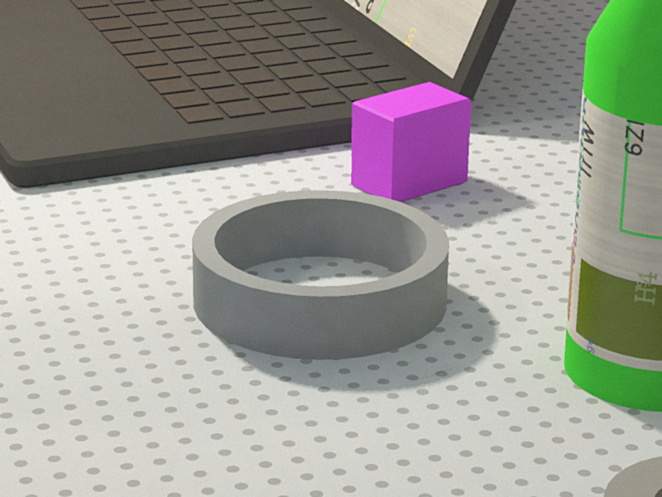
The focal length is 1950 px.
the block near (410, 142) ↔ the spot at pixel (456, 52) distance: 10.0 cm
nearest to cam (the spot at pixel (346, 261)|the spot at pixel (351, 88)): the spot at pixel (346, 261)
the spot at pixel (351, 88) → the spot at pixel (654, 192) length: 29.0 cm
